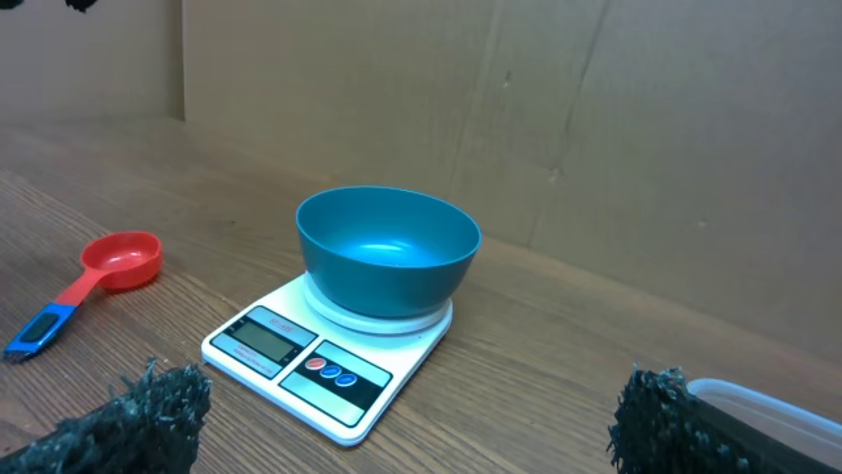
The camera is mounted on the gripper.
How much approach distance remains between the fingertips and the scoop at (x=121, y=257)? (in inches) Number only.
12
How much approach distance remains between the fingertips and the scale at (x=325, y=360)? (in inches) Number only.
8
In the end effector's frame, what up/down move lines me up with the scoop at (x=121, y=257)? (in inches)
5 down
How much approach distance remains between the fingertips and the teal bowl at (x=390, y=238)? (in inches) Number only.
14
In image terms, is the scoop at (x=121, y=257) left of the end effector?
yes
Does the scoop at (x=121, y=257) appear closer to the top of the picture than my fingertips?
yes
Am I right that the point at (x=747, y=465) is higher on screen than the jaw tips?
no
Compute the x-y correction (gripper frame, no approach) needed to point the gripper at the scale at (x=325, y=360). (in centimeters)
7 to the left, 16 down
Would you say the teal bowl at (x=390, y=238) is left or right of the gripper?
left
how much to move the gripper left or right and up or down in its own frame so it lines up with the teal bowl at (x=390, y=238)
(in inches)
1 to the left, 5 down
